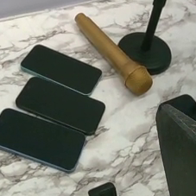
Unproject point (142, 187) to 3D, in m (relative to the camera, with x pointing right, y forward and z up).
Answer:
(0.066, 0.520, -0.133)

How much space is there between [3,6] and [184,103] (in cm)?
42.0

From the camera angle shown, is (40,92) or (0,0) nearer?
(40,92)

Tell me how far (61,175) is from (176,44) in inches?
15.26

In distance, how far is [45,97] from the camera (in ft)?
1.929

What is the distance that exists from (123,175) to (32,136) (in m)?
0.155

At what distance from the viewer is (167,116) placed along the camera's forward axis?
136 mm

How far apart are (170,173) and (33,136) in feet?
1.396

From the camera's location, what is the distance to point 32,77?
613mm

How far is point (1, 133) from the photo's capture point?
1.747ft

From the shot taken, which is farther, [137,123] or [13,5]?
[13,5]

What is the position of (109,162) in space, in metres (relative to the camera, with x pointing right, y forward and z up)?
(0.017, 0.538, -0.100)

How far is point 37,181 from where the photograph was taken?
50.3 cm

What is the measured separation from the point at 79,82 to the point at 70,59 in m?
0.058

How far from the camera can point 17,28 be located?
704 millimetres

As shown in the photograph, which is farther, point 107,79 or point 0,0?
point 0,0

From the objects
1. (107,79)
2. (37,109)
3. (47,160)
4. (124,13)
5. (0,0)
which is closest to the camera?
(47,160)

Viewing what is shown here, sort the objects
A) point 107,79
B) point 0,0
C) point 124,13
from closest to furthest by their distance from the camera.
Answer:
point 107,79
point 0,0
point 124,13

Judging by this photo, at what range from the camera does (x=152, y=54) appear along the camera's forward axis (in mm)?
677

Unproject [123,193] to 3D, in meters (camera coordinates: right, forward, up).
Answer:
(0.037, 0.510, -0.140)

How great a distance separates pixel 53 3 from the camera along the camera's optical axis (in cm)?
76.1

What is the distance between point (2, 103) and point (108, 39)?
0.241 metres

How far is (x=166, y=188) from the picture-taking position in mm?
524
